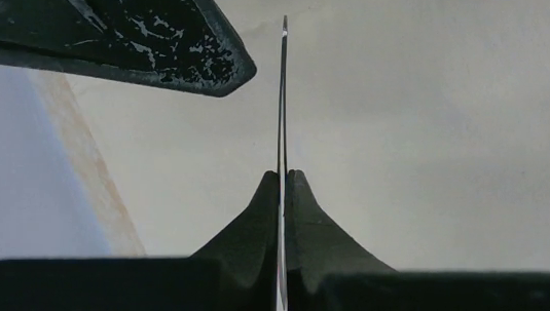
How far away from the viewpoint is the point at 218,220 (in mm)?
418

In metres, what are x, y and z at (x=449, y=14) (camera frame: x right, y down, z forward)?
(0.087, -0.070, 0.213)

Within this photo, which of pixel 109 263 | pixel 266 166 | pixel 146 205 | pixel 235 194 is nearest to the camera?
pixel 109 263

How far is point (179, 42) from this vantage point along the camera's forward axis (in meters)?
0.11

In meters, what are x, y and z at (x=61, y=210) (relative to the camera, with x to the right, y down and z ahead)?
(-0.290, 0.075, 0.613)

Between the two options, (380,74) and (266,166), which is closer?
(380,74)

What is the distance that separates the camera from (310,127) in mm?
300

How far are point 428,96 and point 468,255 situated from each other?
0.329 ft

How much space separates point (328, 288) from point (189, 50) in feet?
0.27

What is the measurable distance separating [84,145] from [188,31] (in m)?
0.47

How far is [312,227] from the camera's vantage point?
0.313 ft

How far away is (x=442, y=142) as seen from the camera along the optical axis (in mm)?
246

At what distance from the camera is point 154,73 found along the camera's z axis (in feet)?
0.36

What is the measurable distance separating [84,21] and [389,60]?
181mm

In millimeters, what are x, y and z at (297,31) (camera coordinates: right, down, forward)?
(14, -78, 274)

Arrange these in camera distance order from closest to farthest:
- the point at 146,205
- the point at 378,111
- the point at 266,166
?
the point at 378,111, the point at 266,166, the point at 146,205

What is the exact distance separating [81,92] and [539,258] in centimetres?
44.7

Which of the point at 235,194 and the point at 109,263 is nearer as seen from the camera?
the point at 109,263

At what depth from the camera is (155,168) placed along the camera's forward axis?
1.473ft

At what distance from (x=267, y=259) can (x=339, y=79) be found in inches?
8.10

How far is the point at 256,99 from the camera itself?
0.32 metres

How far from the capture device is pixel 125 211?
535mm

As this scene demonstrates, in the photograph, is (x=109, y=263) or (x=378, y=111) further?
(x=378, y=111)
